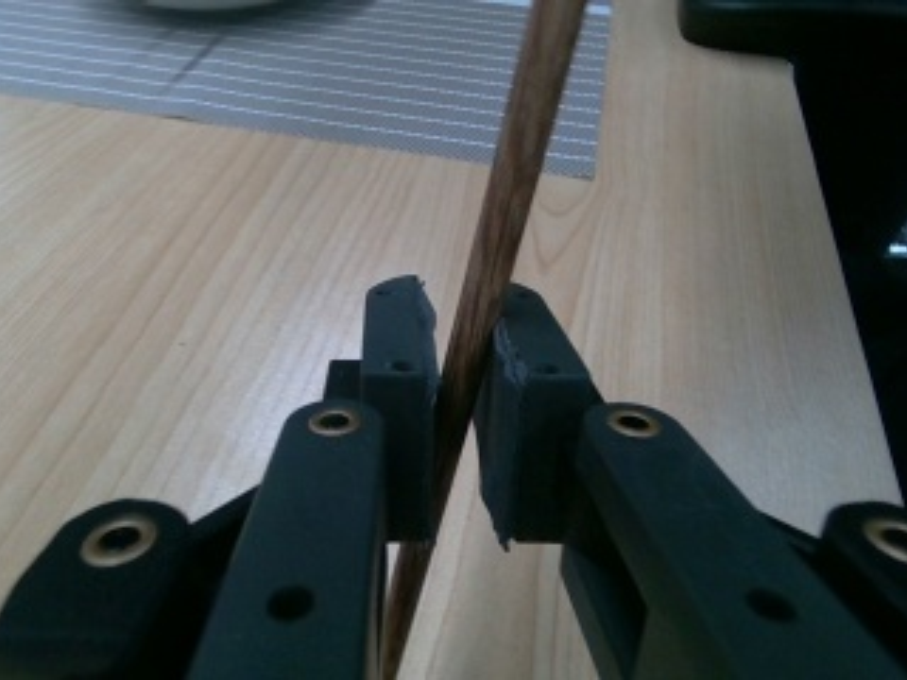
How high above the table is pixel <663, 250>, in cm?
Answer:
0.0 cm
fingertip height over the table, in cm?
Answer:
5.7 cm
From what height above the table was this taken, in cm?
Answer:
14.9 cm
